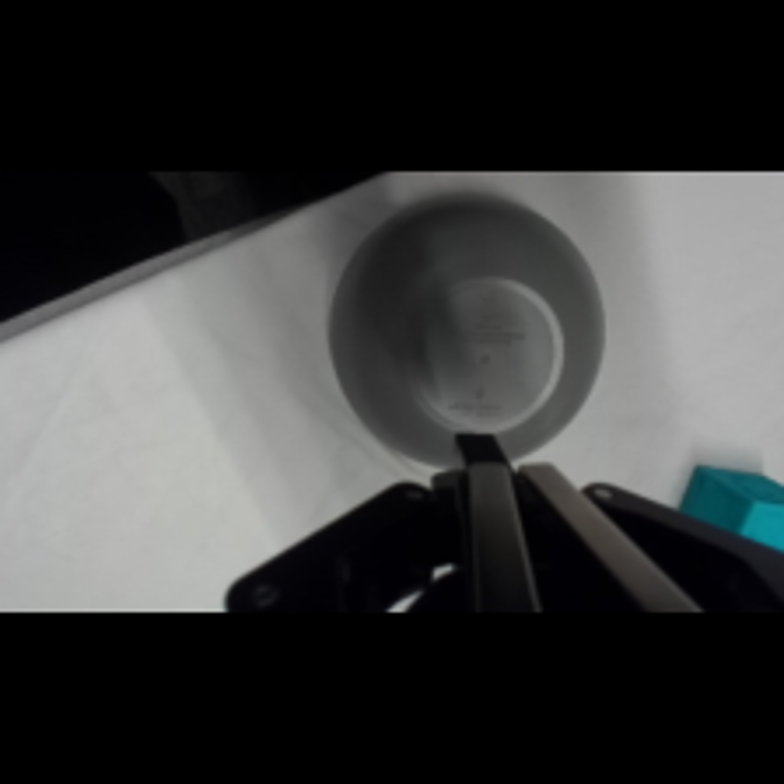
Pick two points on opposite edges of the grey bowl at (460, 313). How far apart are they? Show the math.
Real size ≈ 16.2 cm
Opposite edges: (330, 330), (603, 330)
Apparent size = 603 - 330 = 273 px
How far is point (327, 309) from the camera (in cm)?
27.0
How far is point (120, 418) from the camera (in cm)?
28.5
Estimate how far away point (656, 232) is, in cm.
26.3
